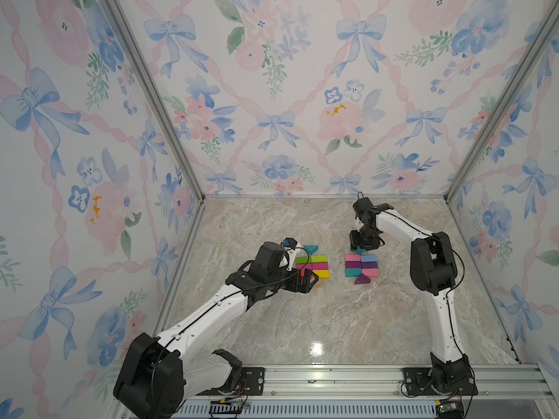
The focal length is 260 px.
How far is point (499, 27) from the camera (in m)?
0.754
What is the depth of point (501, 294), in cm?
93.5
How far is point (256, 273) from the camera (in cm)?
64.1
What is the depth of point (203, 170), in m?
1.159
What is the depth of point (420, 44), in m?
0.797
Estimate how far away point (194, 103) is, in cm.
92.2
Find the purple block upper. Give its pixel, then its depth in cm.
(349, 264), 99.8 cm
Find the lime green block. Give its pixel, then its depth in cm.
(316, 258), 101.1 cm
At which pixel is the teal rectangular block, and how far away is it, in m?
(349, 272), 0.987 m
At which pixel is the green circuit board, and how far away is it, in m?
(452, 407), 0.744 m
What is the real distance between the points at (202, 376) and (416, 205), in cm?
105.8
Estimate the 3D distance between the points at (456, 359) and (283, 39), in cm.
101.1
